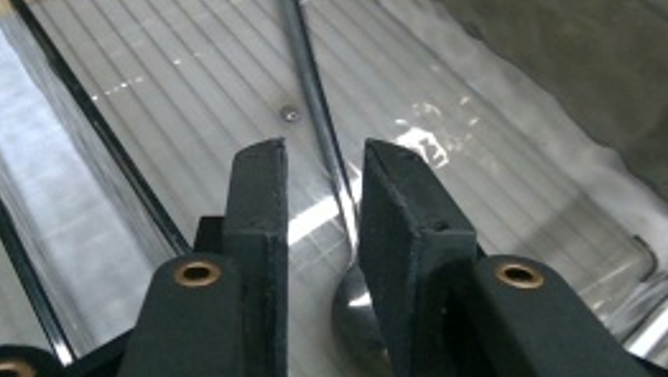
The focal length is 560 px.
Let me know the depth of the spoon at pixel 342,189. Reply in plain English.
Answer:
20.7 centimetres or so.
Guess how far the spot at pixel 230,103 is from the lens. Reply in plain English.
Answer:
Around 21.8 centimetres.
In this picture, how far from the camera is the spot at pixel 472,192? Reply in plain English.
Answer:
It's about 21.6 centimetres away.
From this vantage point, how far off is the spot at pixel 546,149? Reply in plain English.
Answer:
Depth: 23.0 centimetres.
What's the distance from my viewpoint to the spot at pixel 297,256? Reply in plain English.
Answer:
Depth: 19.3 centimetres.
